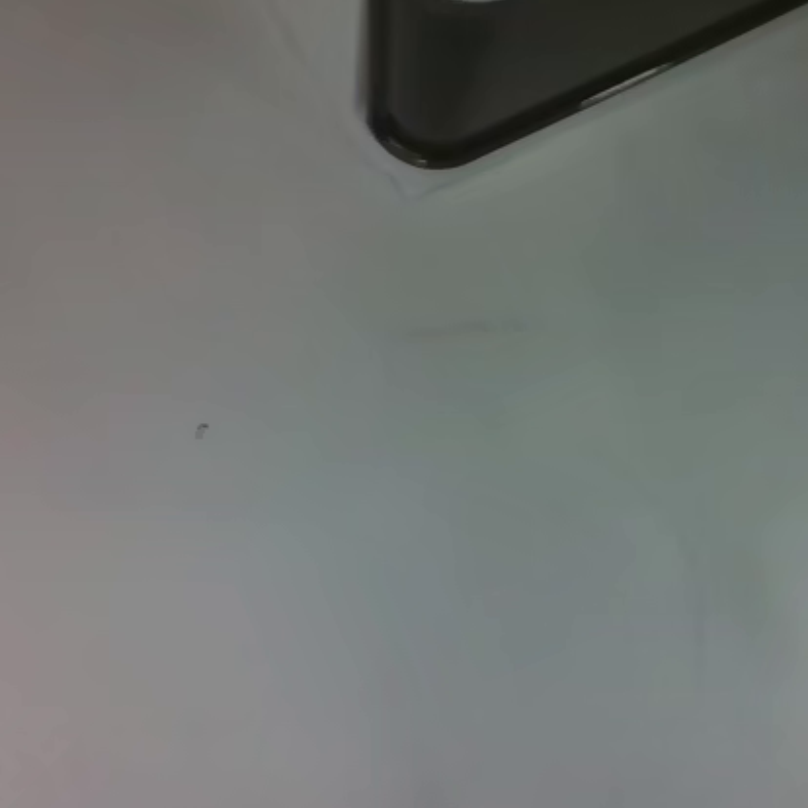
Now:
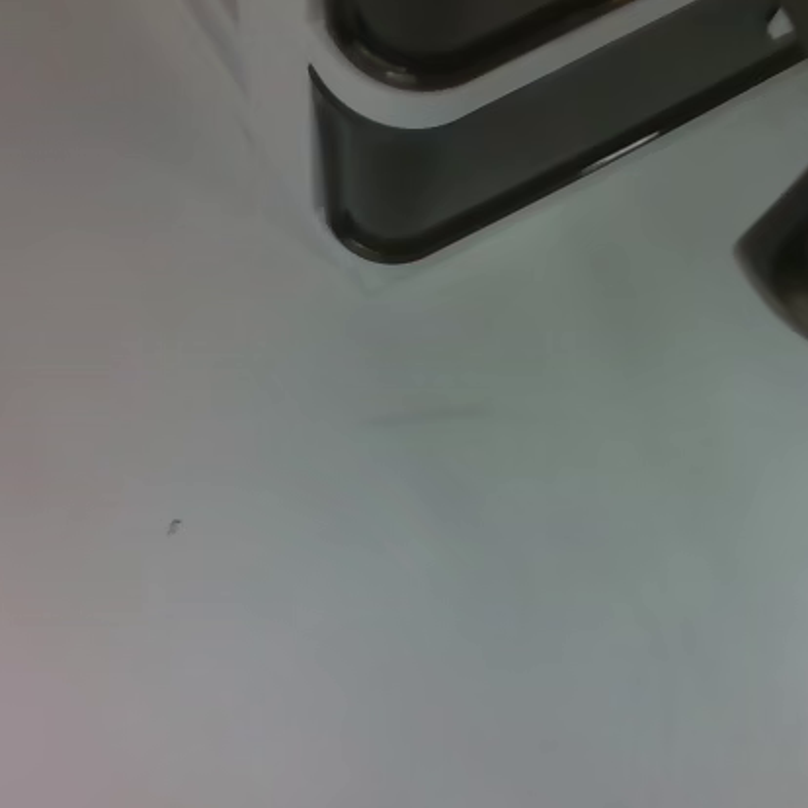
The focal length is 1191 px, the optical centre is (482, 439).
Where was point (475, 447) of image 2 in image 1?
[509, 364]
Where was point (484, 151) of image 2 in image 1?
[538, 43]
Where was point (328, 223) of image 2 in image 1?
[369, 122]
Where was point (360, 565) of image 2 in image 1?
[386, 479]
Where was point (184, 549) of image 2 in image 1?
[207, 455]
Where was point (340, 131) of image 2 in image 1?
[391, 7]
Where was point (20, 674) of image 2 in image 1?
[35, 575]
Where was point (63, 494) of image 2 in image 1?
[85, 394]
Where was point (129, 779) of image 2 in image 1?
[143, 687]
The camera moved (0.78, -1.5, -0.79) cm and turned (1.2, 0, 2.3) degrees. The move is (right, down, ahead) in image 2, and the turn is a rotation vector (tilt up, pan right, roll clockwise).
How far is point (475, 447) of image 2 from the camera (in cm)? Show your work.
Same point in image 1: (509, 364)
Lens distortion: small
Corrected for the turn = (509, 364) rotated by (-1.2, 0, -2.3) degrees = (506, 388)
Shift in y = 388 − 447 = -59 px
Pixels from centre = 388 − 439 = -51 px
Depth = (focal length × move down − pixels from centre × move ahead) ÷ shift = (1191 × (-1.5) − (-51) × (-0.79)) ÷ (-59) = (-1786.5 − 40.29) ÷ (-59) = -1826.79 ÷ (-59) = 31.0 cm
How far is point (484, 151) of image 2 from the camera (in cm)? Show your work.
Same point in image 1: (538, 43)
Lens distortion: small
Corrected for the turn = (538, 43) rotated by (-1.2, 0, -2.3) degrees = (522, 69)
Shift in y = 69 − 151 = -82 px
Pixels from centre = 69 − 439 = -370 px
Depth = (focal length × move down − pixels from centre × move ahead) ÷ shift = (1191 × (-1.5) − (-370) × (-0.79)) ÷ (-82) = (-1786.5 − 292.3) ÷ (-82) = -2078.8 ÷ (-82) = 25.4 cm
